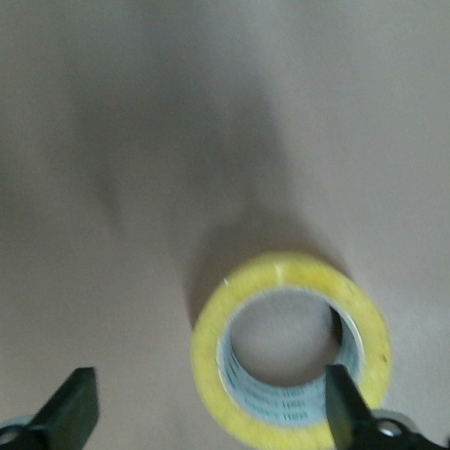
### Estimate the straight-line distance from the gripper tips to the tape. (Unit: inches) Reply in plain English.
It's 3.6 inches.

